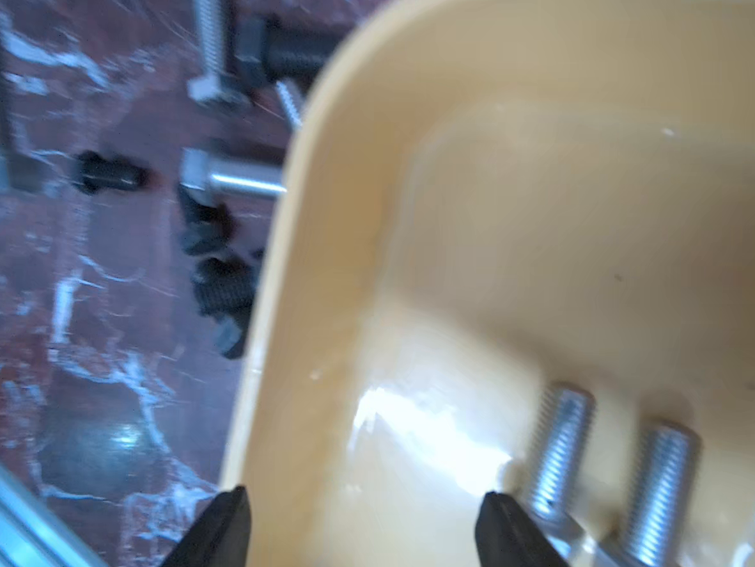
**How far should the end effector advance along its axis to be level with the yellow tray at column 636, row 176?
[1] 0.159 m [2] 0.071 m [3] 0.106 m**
2

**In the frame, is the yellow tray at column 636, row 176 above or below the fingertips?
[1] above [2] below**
1

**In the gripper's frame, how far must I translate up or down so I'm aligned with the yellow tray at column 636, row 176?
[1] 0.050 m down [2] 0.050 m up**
2

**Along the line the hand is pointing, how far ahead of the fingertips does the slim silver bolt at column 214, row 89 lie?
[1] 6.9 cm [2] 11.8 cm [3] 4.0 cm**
2

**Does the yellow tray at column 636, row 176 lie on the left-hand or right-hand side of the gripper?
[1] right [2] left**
1

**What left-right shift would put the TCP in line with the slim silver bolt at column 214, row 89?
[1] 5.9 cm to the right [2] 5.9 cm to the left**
2

